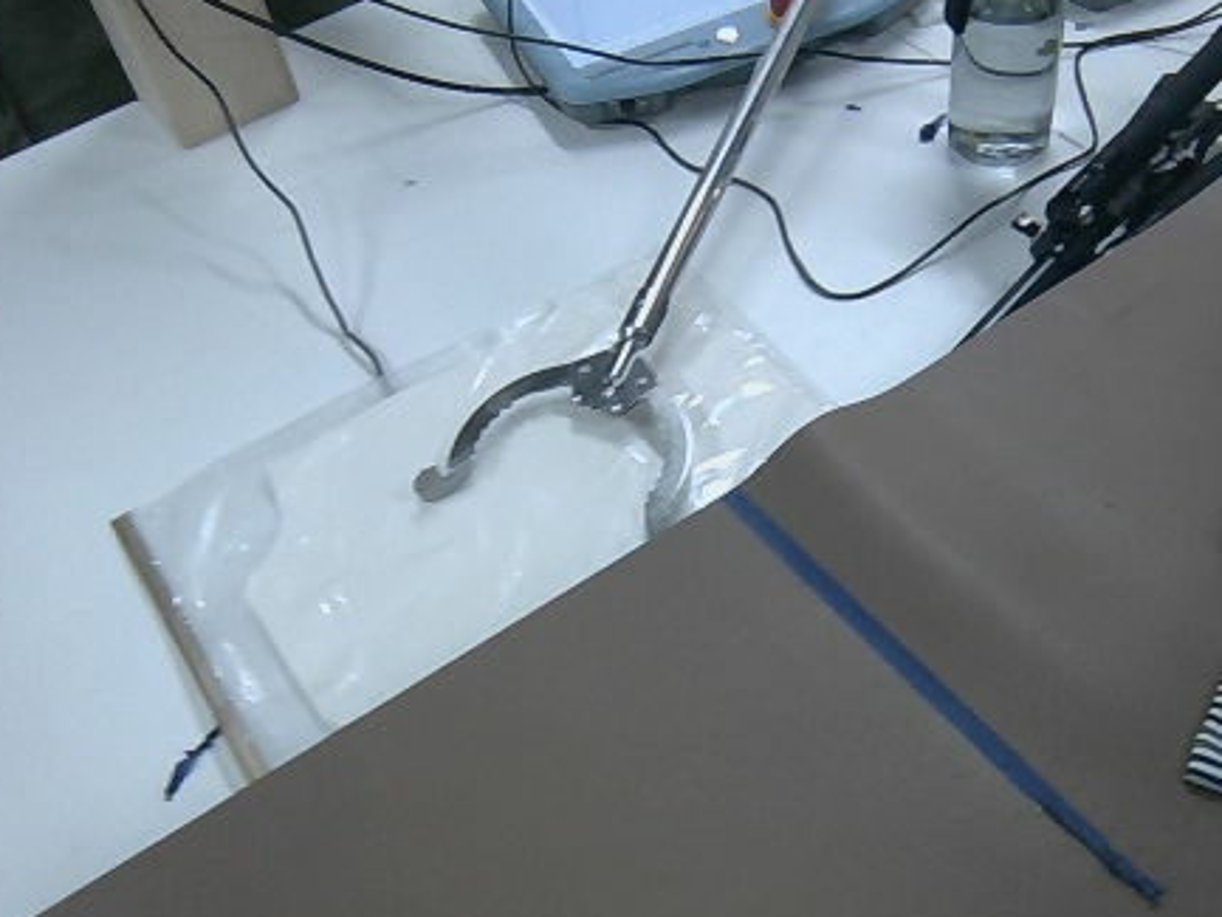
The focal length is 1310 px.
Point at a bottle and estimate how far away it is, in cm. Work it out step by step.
Pixel: (1008, 66)
Opposite edges: (952, 66), (1056, 66)
Size in pixels = 1056 - 952 = 104 px
Physical size ≈ 6.6 cm
Distance from the camera = focal length * physical size / size in pixels = 1310 * 6.6 / 104 = 83.1 cm
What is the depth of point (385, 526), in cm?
73.3
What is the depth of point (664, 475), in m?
0.735
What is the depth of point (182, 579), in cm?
71.9
